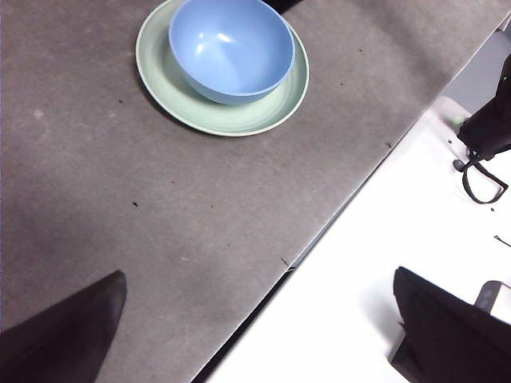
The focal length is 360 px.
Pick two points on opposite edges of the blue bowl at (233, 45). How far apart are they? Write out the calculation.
Physical span ≈ 13.8 cm
Edge pixels: (173, 52), (295, 52)
Apparent span = 295 - 173 = 122 px
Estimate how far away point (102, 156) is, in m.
0.364
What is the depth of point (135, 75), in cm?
41.5
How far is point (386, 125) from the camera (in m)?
0.488
